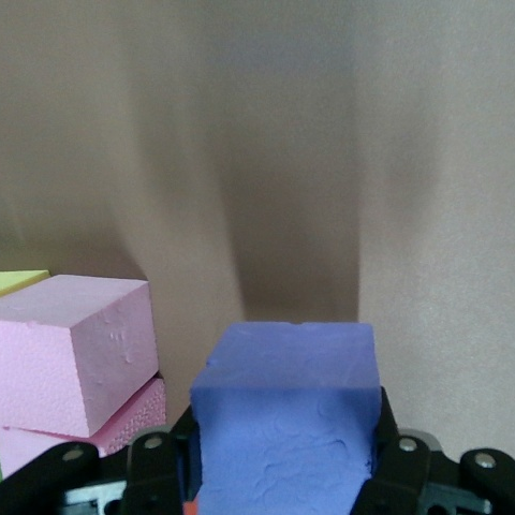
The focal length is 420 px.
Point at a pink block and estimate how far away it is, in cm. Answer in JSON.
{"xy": [64, 346], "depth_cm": 18.7}
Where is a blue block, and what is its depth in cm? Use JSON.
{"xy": [287, 394], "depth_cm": 12.3}
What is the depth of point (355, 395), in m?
0.123
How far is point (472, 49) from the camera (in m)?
0.179
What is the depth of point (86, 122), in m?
0.216
